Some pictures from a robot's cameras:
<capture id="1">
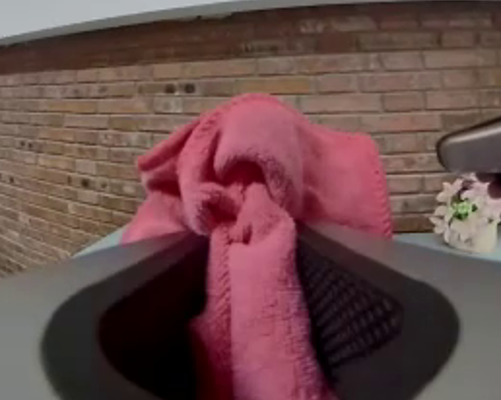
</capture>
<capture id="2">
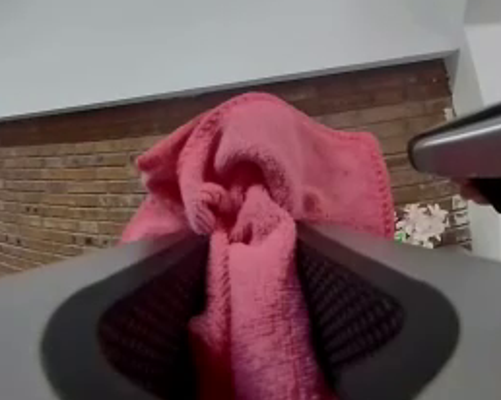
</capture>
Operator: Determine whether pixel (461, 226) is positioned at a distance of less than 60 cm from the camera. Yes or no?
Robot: No.
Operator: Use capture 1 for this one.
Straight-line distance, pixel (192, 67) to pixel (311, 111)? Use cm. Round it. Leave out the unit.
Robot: 39
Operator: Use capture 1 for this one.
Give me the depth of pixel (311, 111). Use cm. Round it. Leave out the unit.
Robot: 79
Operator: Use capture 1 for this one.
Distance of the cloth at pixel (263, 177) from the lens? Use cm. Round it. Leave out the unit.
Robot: 11
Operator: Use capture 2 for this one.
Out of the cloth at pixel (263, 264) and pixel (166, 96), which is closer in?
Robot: cloth at pixel (263, 264)
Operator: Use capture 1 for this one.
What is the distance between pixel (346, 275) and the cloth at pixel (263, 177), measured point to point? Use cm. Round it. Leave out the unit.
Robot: 4
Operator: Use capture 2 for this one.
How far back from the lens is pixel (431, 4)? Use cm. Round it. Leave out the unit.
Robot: 72
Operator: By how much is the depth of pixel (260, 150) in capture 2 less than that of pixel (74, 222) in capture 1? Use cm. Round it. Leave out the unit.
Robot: 99
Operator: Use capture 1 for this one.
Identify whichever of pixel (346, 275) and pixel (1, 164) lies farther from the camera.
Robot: pixel (1, 164)
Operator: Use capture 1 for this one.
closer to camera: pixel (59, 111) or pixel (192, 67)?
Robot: pixel (192, 67)
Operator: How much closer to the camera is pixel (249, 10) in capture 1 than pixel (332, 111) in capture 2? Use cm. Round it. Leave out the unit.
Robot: 28
